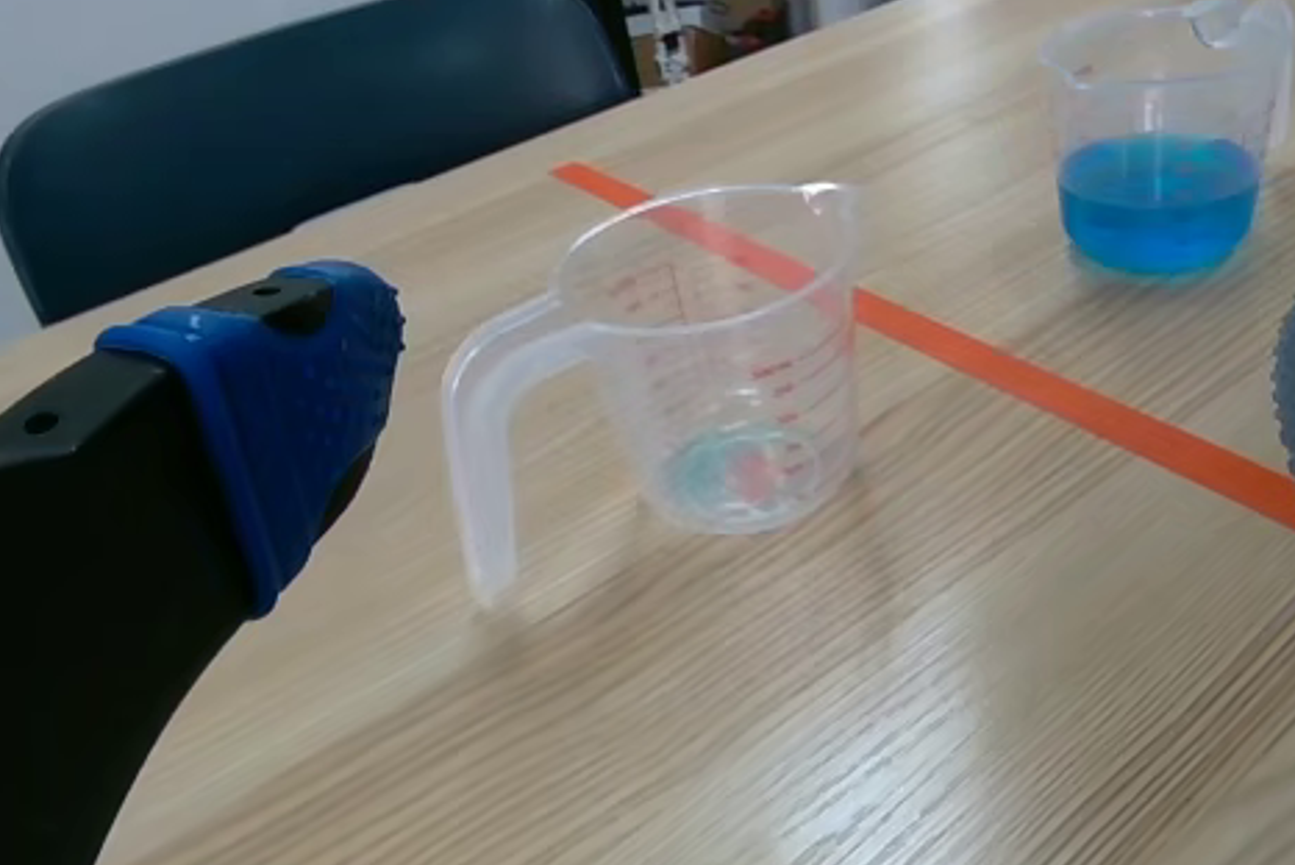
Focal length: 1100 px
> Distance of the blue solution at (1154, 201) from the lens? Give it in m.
About 0.418 metres from the camera.
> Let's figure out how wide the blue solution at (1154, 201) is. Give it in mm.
Probably around 73 millimetres.
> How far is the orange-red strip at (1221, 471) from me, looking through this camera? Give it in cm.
Roughly 33.6 centimetres.
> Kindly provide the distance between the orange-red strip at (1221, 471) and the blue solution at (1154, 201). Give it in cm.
I get 12.4 centimetres.
